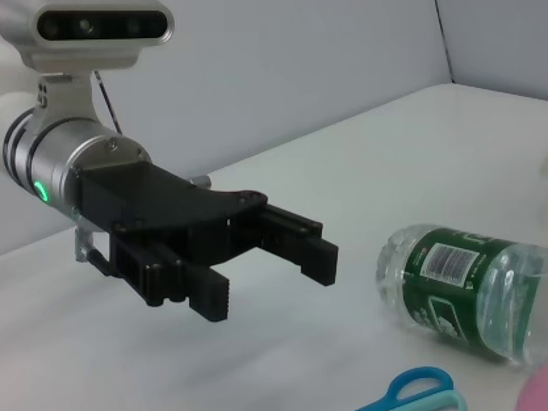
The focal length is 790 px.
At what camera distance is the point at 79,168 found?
16.93 inches

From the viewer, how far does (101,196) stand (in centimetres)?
40.4

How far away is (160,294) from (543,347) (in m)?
0.185

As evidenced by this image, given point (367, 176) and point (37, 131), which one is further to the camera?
point (367, 176)

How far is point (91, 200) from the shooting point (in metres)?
0.415

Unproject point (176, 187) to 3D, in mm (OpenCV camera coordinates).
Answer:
(-50, -9, 406)

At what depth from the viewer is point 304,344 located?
509mm

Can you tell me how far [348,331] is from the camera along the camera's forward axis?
1.667 feet

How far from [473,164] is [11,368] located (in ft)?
1.365

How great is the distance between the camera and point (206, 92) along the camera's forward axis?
88.3 cm

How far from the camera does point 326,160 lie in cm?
82.7

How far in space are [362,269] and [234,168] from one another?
13.62 inches

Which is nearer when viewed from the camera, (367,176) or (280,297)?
(280,297)

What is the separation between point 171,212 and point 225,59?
1.747 ft

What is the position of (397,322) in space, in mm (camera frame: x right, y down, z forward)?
(78, 73, 501)

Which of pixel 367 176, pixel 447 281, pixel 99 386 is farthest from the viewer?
pixel 367 176

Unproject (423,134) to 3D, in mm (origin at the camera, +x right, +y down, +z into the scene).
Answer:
(155, -73, 817)

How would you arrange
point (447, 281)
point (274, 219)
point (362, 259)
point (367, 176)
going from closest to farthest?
point (274, 219)
point (447, 281)
point (362, 259)
point (367, 176)

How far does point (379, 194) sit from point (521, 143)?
13.9cm

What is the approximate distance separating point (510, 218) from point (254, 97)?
396mm

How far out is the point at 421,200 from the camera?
2.176 ft

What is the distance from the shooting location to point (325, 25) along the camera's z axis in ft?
2.952
